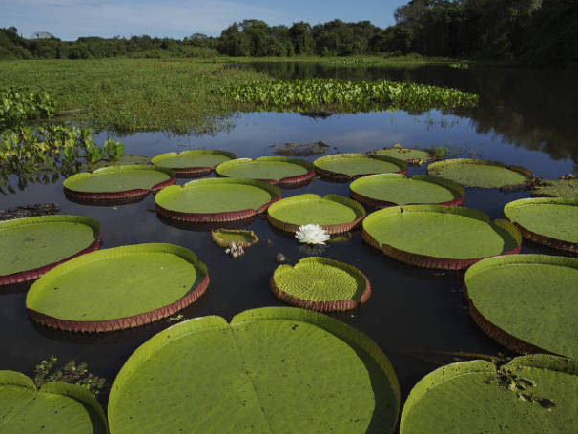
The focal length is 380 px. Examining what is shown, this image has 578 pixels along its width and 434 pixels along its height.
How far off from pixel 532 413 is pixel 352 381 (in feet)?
3.23

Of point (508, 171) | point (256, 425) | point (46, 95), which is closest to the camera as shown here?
point (256, 425)

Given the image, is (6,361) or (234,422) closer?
(234,422)

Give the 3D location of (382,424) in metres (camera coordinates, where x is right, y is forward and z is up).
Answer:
(0.50, 2.03, -1.12)

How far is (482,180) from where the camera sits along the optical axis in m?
6.32

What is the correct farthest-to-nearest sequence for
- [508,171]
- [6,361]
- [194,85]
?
[194,85] > [508,171] > [6,361]

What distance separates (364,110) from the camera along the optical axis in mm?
13860

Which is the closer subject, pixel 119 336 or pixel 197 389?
pixel 197 389

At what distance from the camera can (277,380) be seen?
232 centimetres

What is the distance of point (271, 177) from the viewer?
639cm

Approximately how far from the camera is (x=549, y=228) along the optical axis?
4407 millimetres

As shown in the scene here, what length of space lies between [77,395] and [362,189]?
14.8 feet

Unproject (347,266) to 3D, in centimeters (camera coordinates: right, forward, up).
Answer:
(56, 359, -47)

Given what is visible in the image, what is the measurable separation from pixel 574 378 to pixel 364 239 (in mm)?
2341

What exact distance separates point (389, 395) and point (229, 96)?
15167 millimetres

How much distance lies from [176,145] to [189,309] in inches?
260

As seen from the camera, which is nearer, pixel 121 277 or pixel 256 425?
pixel 256 425

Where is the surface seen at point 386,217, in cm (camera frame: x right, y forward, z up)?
(122, 472, 0)

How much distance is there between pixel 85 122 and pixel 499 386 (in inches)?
492

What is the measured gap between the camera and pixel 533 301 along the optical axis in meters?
3.09

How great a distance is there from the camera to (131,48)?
260ft

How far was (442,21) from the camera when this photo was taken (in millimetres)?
50129

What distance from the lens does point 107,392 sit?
2.48 meters
